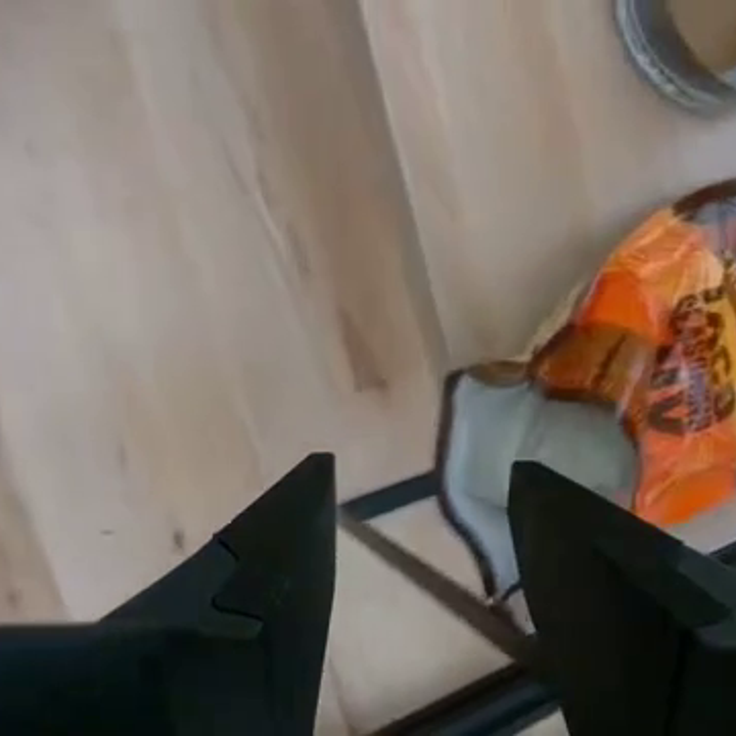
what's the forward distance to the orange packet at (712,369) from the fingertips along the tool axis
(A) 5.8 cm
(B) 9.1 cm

A

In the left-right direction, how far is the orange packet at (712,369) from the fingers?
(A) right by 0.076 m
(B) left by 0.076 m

A

